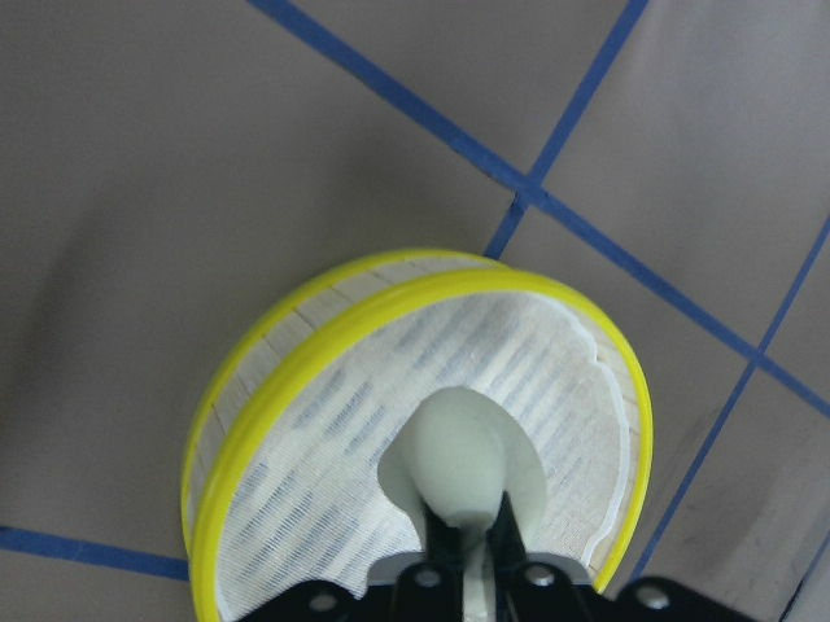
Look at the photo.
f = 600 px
**what in-plane offset gets the end effector aligned with the bun at column 457, row 451 in the wrist cam view
[cm] Round it.**
0 centimetres left, 2 centimetres up.

